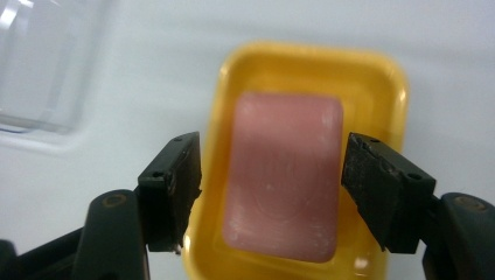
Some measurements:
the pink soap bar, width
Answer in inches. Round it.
2 inches
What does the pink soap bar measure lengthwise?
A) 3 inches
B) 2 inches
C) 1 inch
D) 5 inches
A) 3 inches
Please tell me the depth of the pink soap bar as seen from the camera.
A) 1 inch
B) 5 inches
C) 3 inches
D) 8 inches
B) 5 inches
